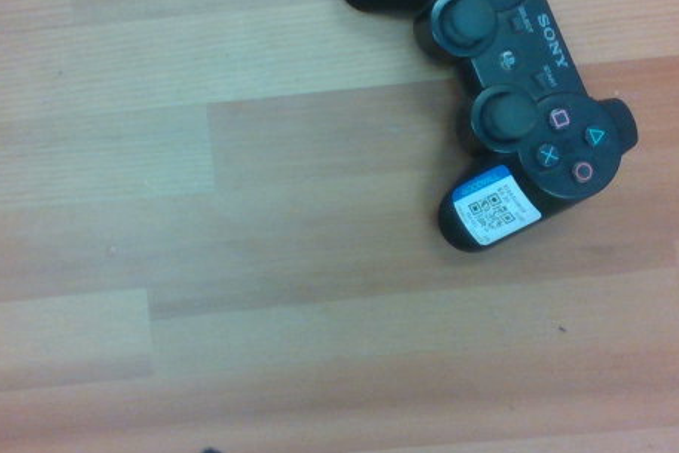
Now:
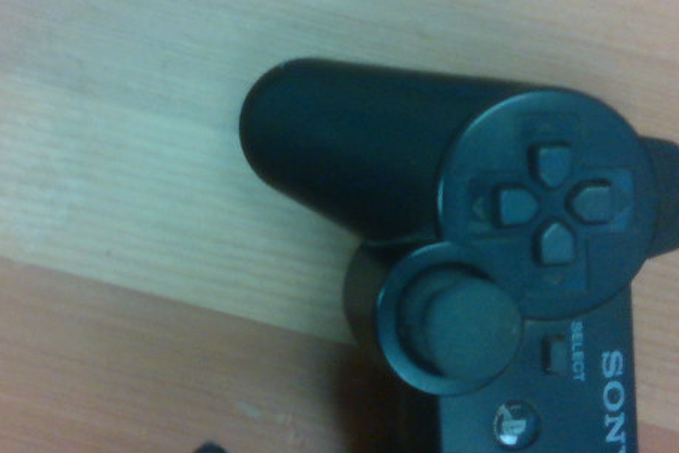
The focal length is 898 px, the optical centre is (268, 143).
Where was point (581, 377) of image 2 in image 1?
[531, 30]
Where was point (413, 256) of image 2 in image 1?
[439, 1]
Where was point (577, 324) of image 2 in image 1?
[521, 7]
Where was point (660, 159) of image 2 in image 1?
out of view
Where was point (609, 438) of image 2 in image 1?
[554, 53]
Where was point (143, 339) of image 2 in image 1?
[329, 113]
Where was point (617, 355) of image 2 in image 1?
[544, 16]
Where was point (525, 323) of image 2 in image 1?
[497, 13]
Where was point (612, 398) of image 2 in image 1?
[549, 35]
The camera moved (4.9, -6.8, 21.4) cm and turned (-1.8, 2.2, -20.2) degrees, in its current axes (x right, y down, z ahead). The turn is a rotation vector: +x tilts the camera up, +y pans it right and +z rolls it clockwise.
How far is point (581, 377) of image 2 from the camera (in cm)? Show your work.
In image 1: (531, 30)
Lens distortion: small
With the camera's turn undone = (531, 30) rotated by (1.8, -2.2, 20.2) degrees = (523, 94)
Shift in y = 94 - 377 = -283 px
Pixels from centre = 94 - 143 = -49 px
Depth = (focal length * move down - pixels from centre * move ahead) / shift = (898 * (-6.8) - (-49) * 21.4) / (-283) = (-6106.4 - (-1048.6)) / (-283) = -5057.8 / (-283) = 17.9 cm
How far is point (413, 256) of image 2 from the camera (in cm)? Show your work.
In image 1: (439, 1)
Lens distortion: small
With the camera's turn undone = (439, 1) rotated by (1.8, -2.2, 20.2) degrees = (448, 35)
Shift in y = 35 - 256 = -221 px
Pixels from centre = 35 - 143 = -108 px
Depth = (focal length * move down - pixels from centre * move ahead) / shift = (898 * (-6.8) - (-108) * 21.4) / (-221) = (-6106.4 - (-2311.2)) / (-221) = -3795.2 / (-221) = 17.2 cm
